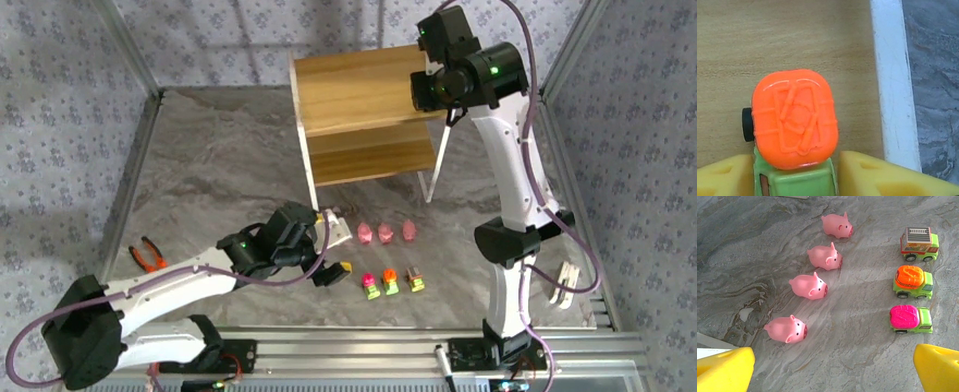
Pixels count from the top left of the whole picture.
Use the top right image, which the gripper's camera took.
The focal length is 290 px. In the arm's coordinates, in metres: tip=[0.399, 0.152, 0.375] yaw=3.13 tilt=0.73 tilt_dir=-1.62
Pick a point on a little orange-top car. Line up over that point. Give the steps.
Little orange-top car: pixel (793, 119)
Going straight down, the gripper lands at: (796, 166)
Gap right in the picture ≈ -0.001 m
Gap up in the picture ≈ 0.014 m
Picture right, in the arm's axes = (cos(yaw), sin(yaw)) = (cos(3.13), sin(3.13)) = (-1.000, 0.012)
Picture up, in the arm's axes = (-sin(yaw), cos(yaw)) = (-0.012, -1.000)
Move = gap right × picture right + gap up × picture up = -0.001 × (-1.000, 0.012) + 0.014 × (-0.012, -1.000) = (0.001, -0.014) m
Target = tip + move = (0.399, 0.152) + (0.001, -0.014) = (0.400, 0.138) m
Length of the move = √(0.001² + (-0.014)²) = 0.014 m
Lined up already (within 0.02 m)? 0.014 < 0.02, so yes
